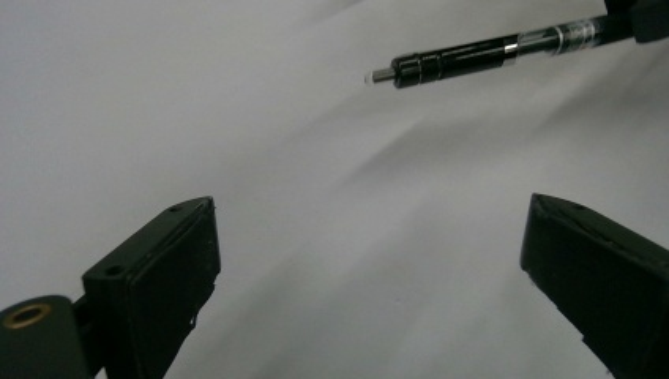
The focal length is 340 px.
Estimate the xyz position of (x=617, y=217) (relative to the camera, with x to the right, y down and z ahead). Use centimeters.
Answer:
(12.0, 1.2, 14.4)

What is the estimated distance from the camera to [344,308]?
4.85 inches

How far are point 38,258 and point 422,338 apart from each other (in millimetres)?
149

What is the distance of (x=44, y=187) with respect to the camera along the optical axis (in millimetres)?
150

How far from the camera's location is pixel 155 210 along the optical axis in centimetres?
14.4

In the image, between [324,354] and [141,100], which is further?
[141,100]

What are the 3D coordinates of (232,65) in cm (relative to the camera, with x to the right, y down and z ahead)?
(-5.9, -7.1, 19.5)

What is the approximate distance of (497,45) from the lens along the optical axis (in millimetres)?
133

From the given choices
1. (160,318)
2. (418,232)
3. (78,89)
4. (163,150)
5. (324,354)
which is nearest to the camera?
(160,318)

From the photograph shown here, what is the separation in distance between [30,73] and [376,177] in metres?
0.20

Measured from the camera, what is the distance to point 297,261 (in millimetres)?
133

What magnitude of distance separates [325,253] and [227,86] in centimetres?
11.1

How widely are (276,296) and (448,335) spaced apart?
0.06 m

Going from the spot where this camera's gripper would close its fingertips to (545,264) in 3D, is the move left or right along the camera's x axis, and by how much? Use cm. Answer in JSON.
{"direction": "right", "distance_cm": 4.1}

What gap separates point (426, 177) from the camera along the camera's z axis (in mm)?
155

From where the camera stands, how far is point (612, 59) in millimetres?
202

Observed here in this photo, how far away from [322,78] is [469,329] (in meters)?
0.14

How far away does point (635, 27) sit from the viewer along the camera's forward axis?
0.14m

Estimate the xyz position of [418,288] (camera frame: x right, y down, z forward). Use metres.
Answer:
(0.031, 0.037, 0.127)

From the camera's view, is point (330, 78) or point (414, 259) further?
point (330, 78)

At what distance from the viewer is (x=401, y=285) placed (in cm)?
12.8

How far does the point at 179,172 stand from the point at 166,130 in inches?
1.12

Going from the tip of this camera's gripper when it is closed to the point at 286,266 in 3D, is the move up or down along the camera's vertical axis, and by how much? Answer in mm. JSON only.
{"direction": "down", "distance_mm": 22}

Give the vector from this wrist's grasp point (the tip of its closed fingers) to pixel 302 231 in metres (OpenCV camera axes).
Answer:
(-0.023, 0.009, 0.026)

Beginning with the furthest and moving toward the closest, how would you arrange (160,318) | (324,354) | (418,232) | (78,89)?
(78,89)
(418,232)
(324,354)
(160,318)

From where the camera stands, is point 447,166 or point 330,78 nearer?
point 447,166

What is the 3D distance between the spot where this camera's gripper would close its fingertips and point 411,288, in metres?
0.04
